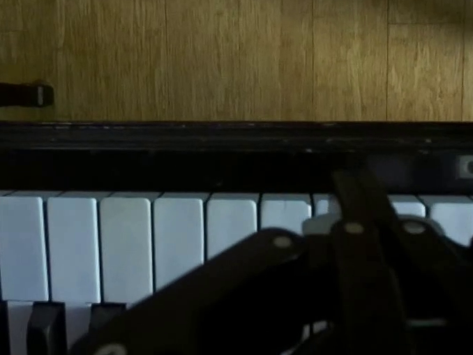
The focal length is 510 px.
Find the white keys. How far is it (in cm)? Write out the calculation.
Location: (72, 239)
Edges: (50, 270), (99, 268)
Size in the image = √((99 - 50)² + (270 - 268)²) = 49 px
True size ≈ 2.2 cm
Depth = focal length × true size / size in the image = 510 × 2.2 / 49 = 22.9 cm
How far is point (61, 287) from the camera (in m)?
0.23
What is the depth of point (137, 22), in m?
0.95
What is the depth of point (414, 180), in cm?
23.1
